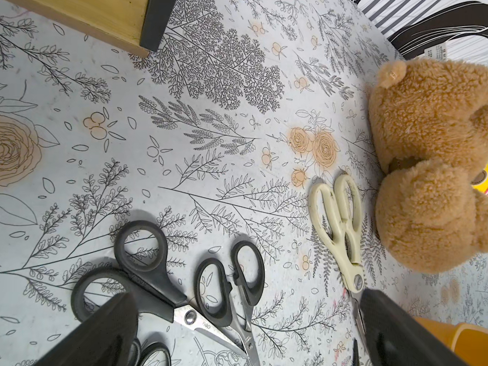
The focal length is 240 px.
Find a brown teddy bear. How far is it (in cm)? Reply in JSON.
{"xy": [443, 110], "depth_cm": 26.7}
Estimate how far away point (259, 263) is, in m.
0.218
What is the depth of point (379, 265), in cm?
32.1
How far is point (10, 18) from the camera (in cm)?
15.0
